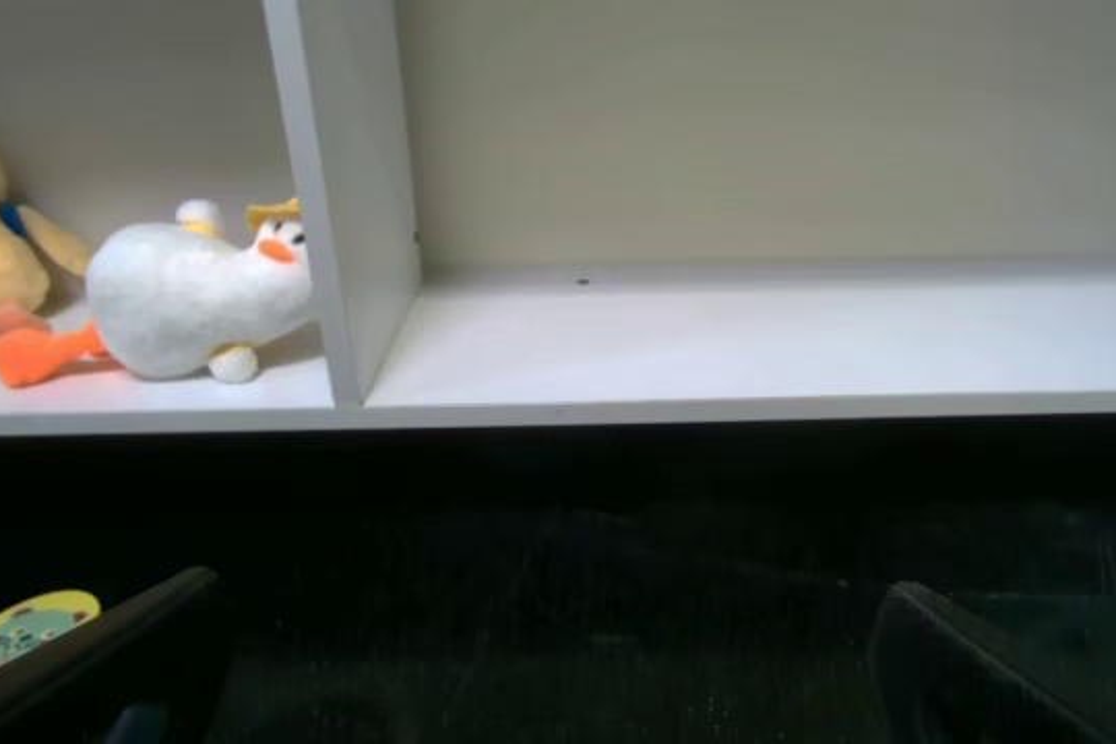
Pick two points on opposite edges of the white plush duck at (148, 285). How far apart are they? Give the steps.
Real size ~ 7.5 cm
Endpoints: (148, 225), (150, 377)
Size in the image = sqrt((150 - 148)**2 + (377 - 225)**2) = 152 px
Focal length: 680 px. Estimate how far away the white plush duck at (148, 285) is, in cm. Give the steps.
Distance from the camera = focal length * real size / size in the image = 680 * 7.5 / 152 = 33.6 cm
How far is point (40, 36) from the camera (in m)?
0.392
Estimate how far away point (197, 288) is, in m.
0.319
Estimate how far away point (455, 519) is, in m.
0.370
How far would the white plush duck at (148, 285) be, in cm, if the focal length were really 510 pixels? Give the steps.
Distance from the camera = focal length * real size / size in the image = 510 * 7.5 / 152 = 25.2 cm
